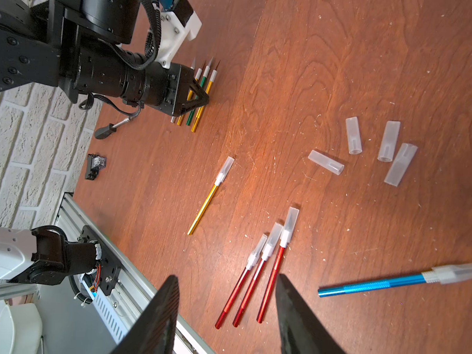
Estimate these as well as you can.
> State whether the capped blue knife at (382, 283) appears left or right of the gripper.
right
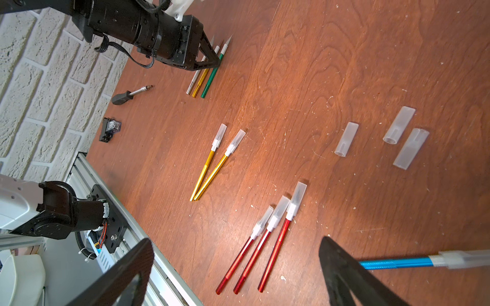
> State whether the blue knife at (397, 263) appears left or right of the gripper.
right
